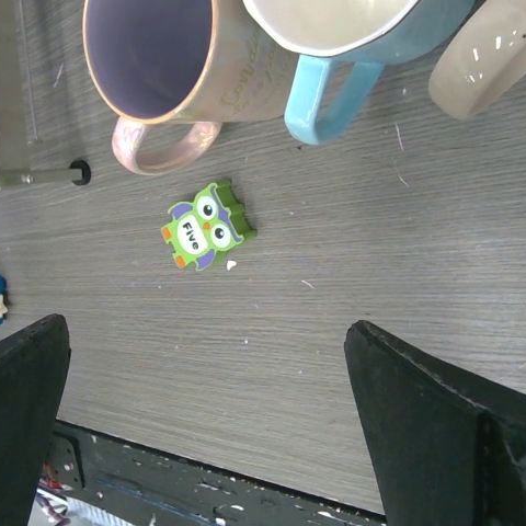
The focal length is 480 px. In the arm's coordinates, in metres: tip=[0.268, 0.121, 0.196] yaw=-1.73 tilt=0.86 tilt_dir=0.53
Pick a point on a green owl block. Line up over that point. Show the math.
Green owl block: pixel (206, 229)
Where the gripper would land: (387, 238)
Gap right in the picture ~ -0.127 m
Gap up in the picture ~ -0.004 m
Picture right, in the arm's axes = (cos(yaw), sin(yaw)) = (cos(-1.73), sin(-1.73)) = (-0.159, -0.987)
Picture up, in the arm's axes = (-sin(yaw), cos(yaw)) = (0.987, -0.159)
Move = gap right * picture right + gap up * picture up = -0.127 * (-0.159, -0.987) + (-0.004) * (0.987, -0.159) = (0.016, 0.126) m
Goal = tip + move = (0.268, 0.121) + (0.016, 0.126) = (0.284, 0.247) m
Distance to move = sqrt(0.016**2 + 0.126**2) = 0.127 m
Already lined up (within 0.02 m)? 0.127 >= 0.02, so no
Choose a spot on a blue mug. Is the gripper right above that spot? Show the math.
Blue mug: pixel (367, 33)
Where the gripper would land: (387, 238)
Gap right in the picture ~ 0.015 m (as if seen from straight overhead; perspective puts the point's pixel left of the landing spot)
Gap up in the picture ~ 0.098 m
Picture right, in the arm's axes = (cos(yaw), sin(yaw)) = (cos(-1.73), sin(-1.73)) = (-0.159, -0.987)
Picture up, in the arm's axes = (-sin(yaw), cos(yaw)) = (0.987, -0.159)
Move = gap right * picture right + gap up * picture up = 0.015 * (-0.159, -0.987) + 0.098 * (0.987, -0.159) = (0.094, -0.030) m
Goal = tip + move = (0.268, 0.121) + (0.094, -0.030) = (0.362, 0.091) m
Distance to move = sqrt(0.094**2 + (-0.030)**2) = 0.099 m
Lined up (within 0.02 m)? 0.099 >= 0.02, so no
